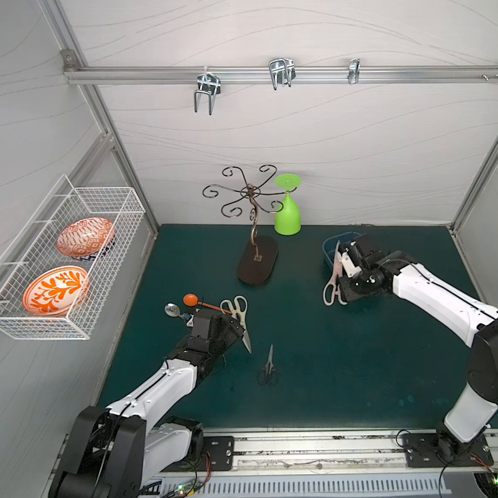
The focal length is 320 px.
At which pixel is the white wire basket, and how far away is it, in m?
(64, 262), 0.719 m
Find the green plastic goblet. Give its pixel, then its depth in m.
(288, 215), 0.945 m
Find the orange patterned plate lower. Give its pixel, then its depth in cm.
(66, 287), 65.3 cm
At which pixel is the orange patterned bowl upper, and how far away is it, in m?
(81, 238), 0.736 m
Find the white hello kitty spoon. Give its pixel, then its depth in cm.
(172, 310), 98.8 cm
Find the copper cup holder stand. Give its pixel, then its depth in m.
(257, 265), 1.108 m
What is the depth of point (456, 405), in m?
0.614
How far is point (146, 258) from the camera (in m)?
1.188
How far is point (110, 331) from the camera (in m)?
0.971
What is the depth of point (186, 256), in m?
1.148
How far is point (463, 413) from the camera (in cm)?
60.2
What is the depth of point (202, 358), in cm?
64.7
